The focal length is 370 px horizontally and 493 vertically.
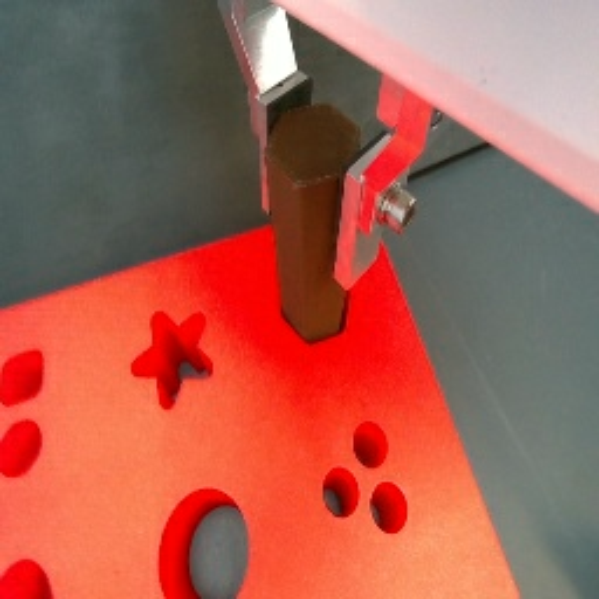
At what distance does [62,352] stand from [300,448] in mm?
117

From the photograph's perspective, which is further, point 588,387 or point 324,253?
point 588,387

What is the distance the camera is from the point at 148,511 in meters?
0.147

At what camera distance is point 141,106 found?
0.209 m

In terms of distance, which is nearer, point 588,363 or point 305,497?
point 305,497

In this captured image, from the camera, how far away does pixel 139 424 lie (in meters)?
0.160

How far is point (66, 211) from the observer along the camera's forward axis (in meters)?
0.208

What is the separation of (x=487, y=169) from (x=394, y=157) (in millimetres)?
220

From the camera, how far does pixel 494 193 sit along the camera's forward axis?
0.274 meters

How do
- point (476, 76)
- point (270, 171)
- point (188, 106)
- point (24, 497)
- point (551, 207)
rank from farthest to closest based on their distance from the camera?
point (551, 207) > point (188, 106) > point (24, 497) > point (270, 171) > point (476, 76)

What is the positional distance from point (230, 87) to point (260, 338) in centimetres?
12.1

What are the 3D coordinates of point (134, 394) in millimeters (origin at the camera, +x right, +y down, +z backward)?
(-71, 31, -165)

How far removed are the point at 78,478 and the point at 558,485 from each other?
0.240 metres

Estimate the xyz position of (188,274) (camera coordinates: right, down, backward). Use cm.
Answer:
(-5.3, -1.0, -18.6)

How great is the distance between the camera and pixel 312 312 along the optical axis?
15.7 centimetres

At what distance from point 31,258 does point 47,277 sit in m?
0.011

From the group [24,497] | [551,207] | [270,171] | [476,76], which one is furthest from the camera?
[551,207]

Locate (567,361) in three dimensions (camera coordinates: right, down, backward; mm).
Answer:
(171, 28, -225)

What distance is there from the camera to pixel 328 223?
0.415 feet

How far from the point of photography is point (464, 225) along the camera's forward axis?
263mm

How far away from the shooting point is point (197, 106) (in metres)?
0.217

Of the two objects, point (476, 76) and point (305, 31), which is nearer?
point (476, 76)

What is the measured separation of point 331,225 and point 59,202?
0.547ft
